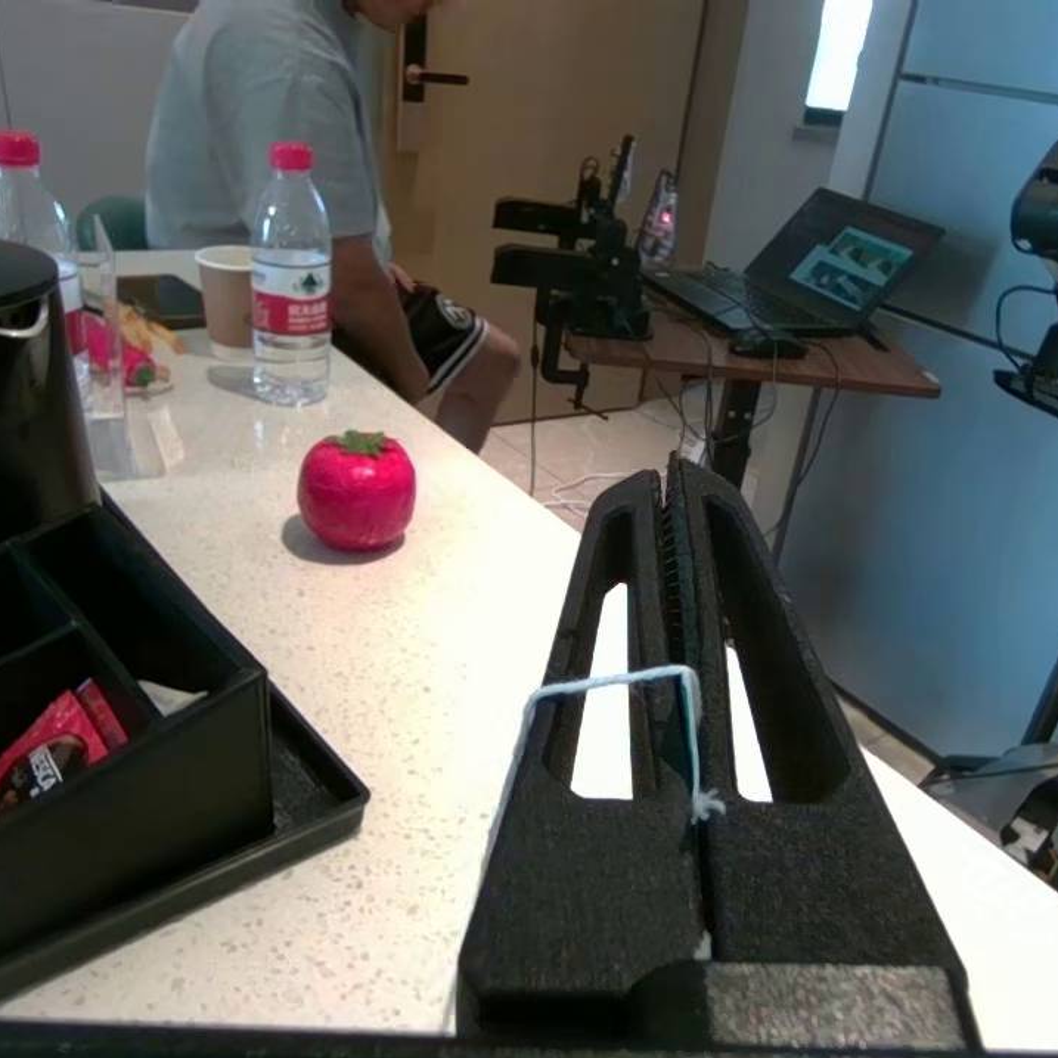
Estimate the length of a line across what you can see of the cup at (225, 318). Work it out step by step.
Physical size: about 10.2 cm
Edges: (223, 246), (227, 358)
Size in pixels = sqrt((227 - 223)^2 + (358 - 246)^2) = 112 px
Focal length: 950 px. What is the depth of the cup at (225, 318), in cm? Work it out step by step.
Depth = focal length * physical size / size in pixels = 950 * 10.2 / 112 = 86.5 cm
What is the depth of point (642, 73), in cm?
273.2
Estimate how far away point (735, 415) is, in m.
1.51
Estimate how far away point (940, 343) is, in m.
1.54
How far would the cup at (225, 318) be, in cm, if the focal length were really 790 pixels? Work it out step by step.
Depth = focal length * physical size / size in pixels = 790 * 10.2 / 112 = 71.9 cm
